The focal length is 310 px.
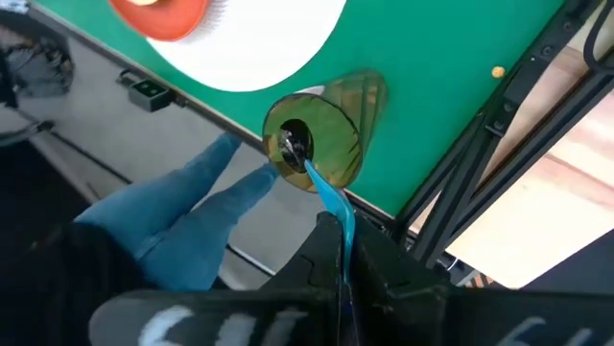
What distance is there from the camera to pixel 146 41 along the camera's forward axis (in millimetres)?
482

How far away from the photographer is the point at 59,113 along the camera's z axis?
2.11 m

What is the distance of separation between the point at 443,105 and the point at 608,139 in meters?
0.14

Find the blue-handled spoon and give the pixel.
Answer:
(321, 187)

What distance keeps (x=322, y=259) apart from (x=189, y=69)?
47.3 cm

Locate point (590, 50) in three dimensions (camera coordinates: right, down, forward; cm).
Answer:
(23.1, -10.1, 25.0)

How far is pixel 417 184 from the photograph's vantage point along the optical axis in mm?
385

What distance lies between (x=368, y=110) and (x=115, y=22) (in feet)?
1.54

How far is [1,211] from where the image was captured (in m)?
2.03

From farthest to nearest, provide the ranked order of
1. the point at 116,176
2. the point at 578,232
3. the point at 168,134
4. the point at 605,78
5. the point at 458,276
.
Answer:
the point at 116,176 → the point at 168,134 → the point at 458,276 → the point at 578,232 → the point at 605,78

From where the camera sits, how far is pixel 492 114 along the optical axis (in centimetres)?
27.2

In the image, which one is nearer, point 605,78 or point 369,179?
point 605,78

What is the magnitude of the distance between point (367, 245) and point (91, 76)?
7.198 feet

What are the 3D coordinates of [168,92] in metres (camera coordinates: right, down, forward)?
(-0.222, -0.132, 0.496)

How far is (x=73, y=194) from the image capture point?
7.764ft

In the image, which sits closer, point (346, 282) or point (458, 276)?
point (346, 282)

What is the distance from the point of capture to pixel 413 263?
0.07 m

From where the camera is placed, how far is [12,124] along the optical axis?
2.17m
